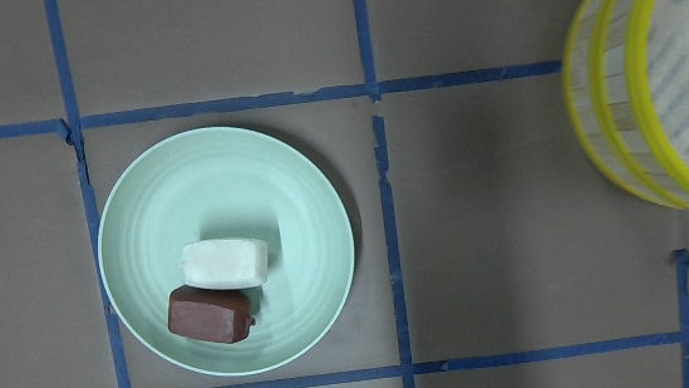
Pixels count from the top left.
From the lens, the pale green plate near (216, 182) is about 471 mm away.
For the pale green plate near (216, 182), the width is 198 mm.
